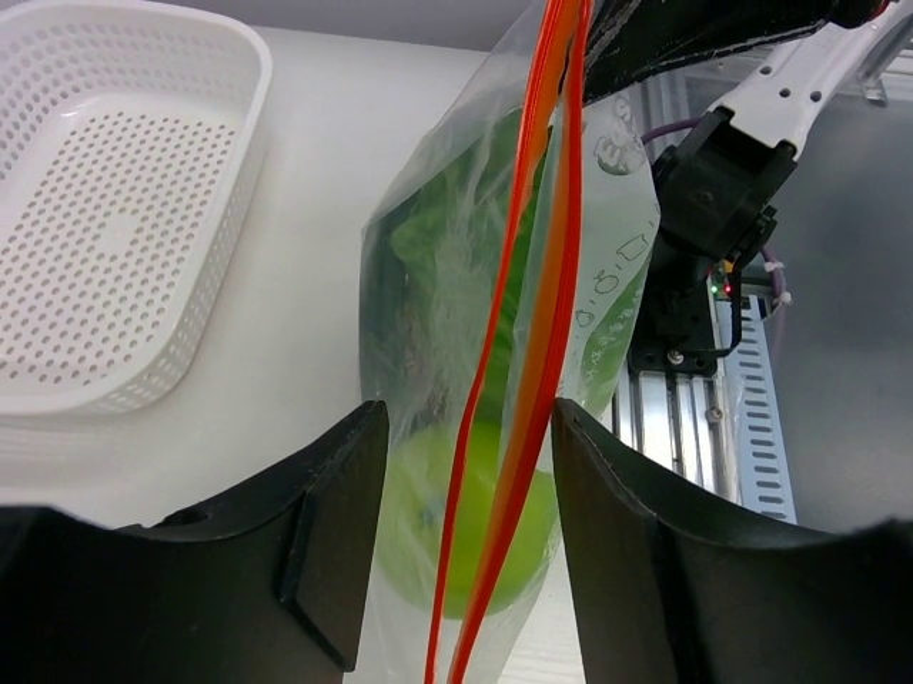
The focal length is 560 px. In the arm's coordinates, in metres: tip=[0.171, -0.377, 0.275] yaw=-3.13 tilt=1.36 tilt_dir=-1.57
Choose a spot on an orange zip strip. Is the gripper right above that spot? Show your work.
Orange zip strip: at (557, 32)
Going straight down, the gripper lands at: (454, 549)
Offset right in the picture ≈ 0.017 m
Offset up in the picture ≈ 0.061 m
Picture right, in the arm's axes = (cos(yaw), sin(yaw)) = (cos(-3.13), sin(-3.13)) = (-1.000, -0.012)
Picture up, in the arm's axes = (-sin(yaw), cos(yaw)) = (0.012, -1.000)
Move = offset right * picture right + offset up * picture up = 0.017 * (-1.000, -0.012) + 0.061 * (0.012, -1.000) = (-0.016, -0.061) m
Goal = tip + move = (0.171, -0.377) + (-0.016, -0.061) = (0.155, -0.438) m
Length of the move = sqrt((-0.016)^2 + (-0.061)^2) = 0.063 m
Lined up (within 0.02 m)? 0.063 >= 0.02, so no
